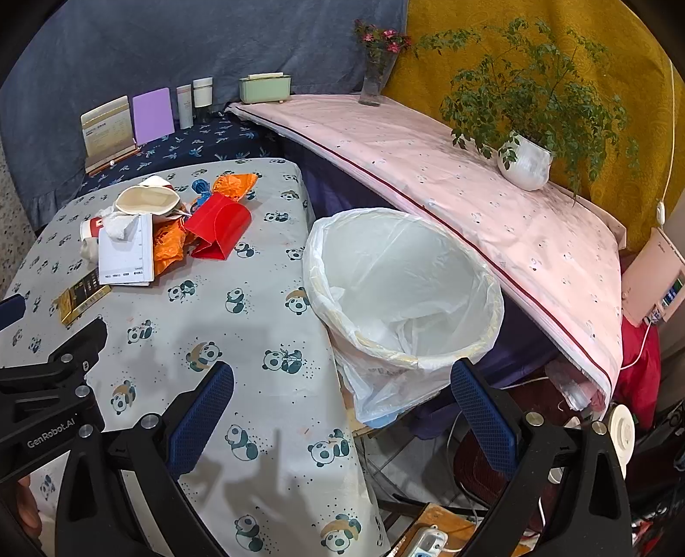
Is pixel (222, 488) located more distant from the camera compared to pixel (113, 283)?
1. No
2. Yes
1.
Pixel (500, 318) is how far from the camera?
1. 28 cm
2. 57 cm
1.
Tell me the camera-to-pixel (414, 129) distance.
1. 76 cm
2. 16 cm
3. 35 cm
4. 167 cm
1.
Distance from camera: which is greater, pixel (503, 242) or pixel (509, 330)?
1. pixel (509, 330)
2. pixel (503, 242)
1.
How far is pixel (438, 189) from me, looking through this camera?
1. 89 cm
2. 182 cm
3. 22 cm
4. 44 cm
4.
